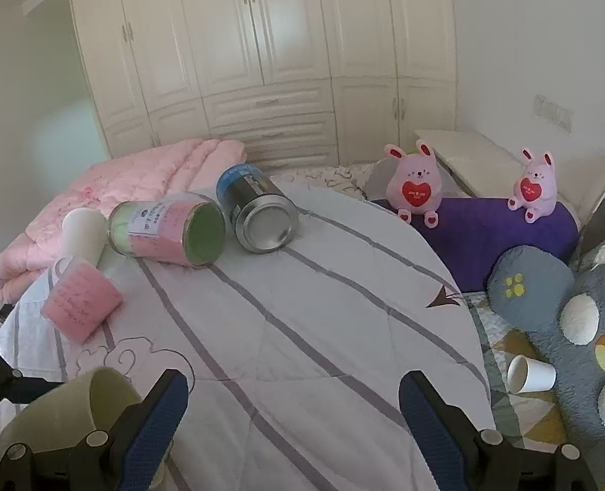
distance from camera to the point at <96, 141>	273.6 cm
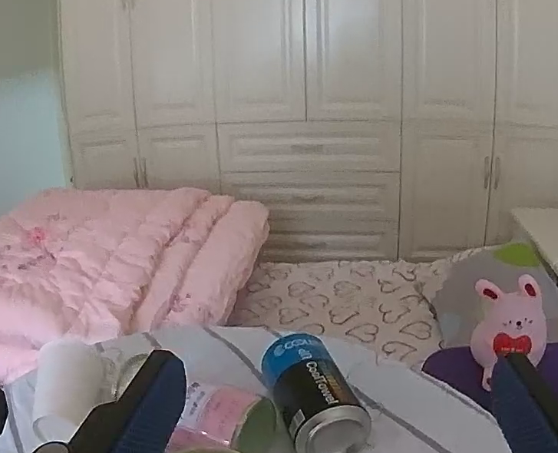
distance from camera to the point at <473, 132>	182.7 cm
